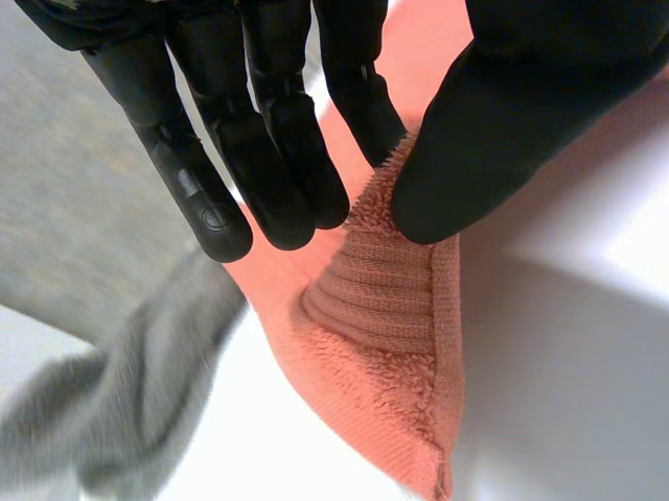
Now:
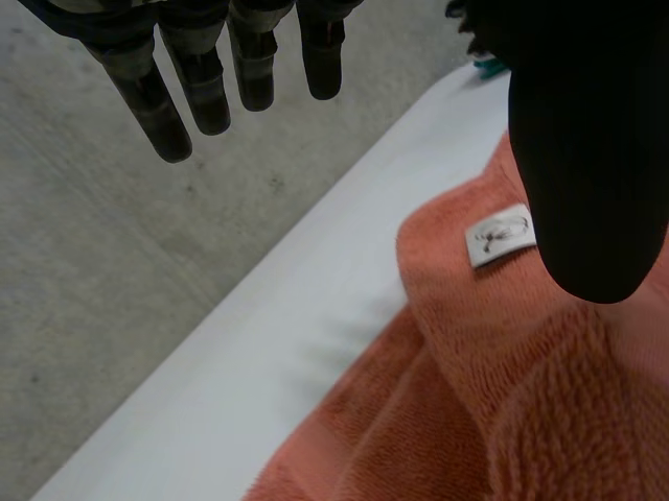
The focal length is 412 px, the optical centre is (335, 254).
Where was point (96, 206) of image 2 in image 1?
out of view
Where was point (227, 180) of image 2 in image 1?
out of view
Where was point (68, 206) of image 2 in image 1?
out of view
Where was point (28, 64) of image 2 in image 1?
out of view
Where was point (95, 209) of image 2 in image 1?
out of view
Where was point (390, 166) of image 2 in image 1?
out of view
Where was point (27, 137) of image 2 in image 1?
out of view
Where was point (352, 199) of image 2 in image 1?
out of view
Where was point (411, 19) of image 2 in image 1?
out of view
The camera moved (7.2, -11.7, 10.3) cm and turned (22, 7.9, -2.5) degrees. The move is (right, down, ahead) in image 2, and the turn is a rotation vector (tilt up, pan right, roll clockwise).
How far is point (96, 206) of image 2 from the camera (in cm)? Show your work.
Same point in image 1: out of view, so can't triangulate
Depth by eye ~ 54.2 cm
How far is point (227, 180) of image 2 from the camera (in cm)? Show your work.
Same point in image 1: out of view, so can't triangulate
Depth by eye ~ 63.4 cm
